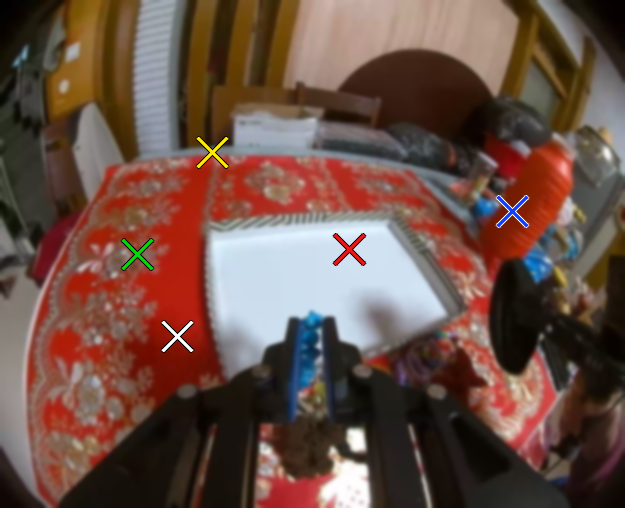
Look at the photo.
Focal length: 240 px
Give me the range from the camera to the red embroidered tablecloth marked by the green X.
11.6 inches.

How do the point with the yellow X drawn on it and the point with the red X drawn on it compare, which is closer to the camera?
The point with the red X drawn on it.

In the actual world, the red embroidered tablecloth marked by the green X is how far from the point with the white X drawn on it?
6.3 inches.

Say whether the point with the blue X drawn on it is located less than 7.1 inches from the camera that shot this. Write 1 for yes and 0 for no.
0

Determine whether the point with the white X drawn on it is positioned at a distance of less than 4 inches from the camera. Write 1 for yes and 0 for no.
0

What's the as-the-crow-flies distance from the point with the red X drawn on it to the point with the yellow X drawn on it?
17.8 inches.

